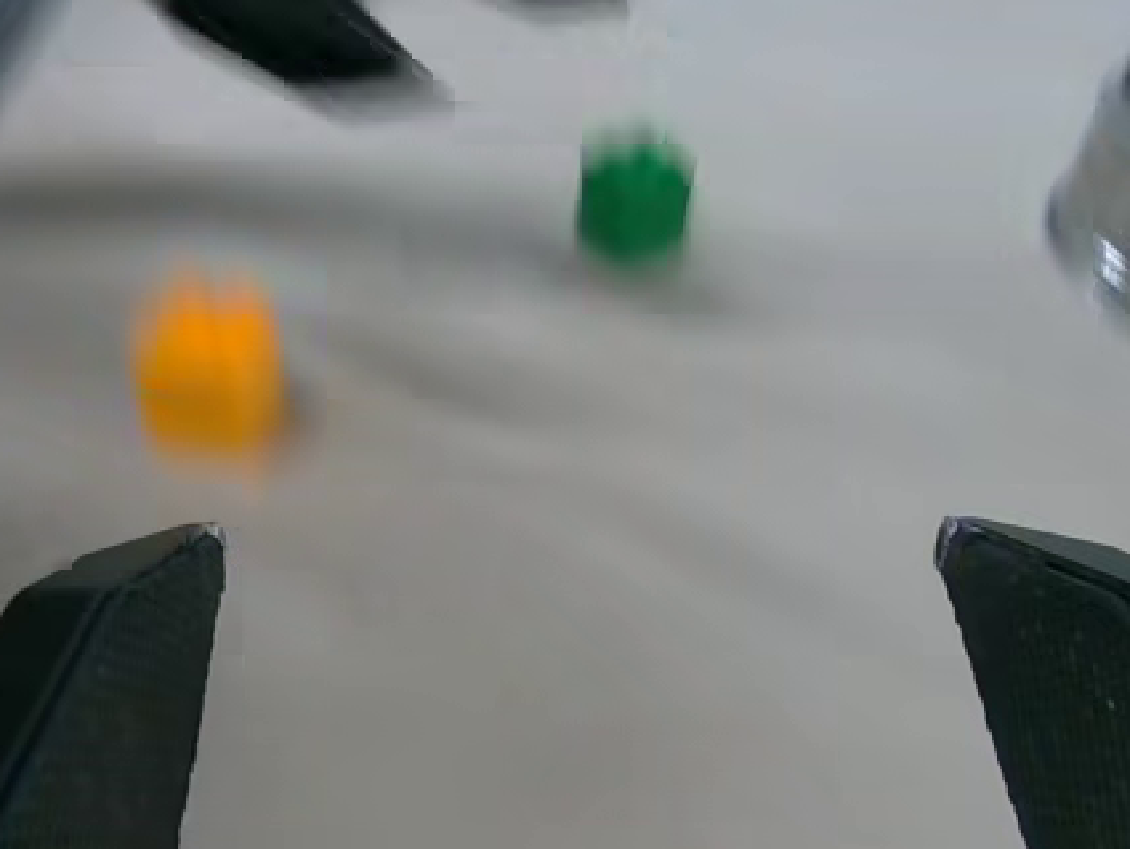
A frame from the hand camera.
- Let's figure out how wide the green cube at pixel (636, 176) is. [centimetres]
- 4.0 centimetres
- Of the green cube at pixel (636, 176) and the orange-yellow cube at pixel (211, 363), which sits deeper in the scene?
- the green cube
